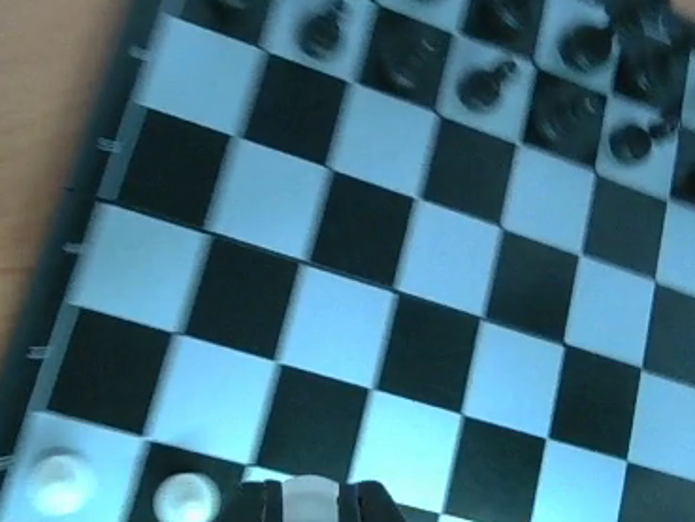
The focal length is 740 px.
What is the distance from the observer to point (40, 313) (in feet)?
0.679

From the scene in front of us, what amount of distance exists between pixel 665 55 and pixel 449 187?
0.100m

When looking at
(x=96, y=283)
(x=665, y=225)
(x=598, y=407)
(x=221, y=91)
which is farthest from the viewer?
(x=665, y=225)

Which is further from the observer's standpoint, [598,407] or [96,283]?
[598,407]

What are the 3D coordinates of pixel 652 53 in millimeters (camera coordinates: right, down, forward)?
(112, -77, 278)

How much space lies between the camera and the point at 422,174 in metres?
0.249

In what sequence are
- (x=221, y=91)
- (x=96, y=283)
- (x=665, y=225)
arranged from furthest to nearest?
1. (x=665, y=225)
2. (x=221, y=91)
3. (x=96, y=283)

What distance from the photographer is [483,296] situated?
24.9 cm

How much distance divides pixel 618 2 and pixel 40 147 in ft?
0.713

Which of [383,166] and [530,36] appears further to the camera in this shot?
[530,36]

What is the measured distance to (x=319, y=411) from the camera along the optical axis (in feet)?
0.743

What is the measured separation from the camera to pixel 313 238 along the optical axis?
0.234m

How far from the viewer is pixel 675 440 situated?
26.3 centimetres

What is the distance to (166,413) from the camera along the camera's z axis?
0.213 meters

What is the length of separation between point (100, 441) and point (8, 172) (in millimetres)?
89

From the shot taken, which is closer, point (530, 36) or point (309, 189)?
point (309, 189)

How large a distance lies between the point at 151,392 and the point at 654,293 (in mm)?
178

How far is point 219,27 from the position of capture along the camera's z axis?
23.6 centimetres

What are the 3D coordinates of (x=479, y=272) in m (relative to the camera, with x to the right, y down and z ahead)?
(0.044, 0.004, 0.250)

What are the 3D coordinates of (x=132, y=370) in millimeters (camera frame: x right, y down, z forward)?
(-63, 32, 212)

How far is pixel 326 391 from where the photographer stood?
0.748ft

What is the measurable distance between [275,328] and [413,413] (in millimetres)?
52

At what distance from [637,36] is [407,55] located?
9.7 centimetres
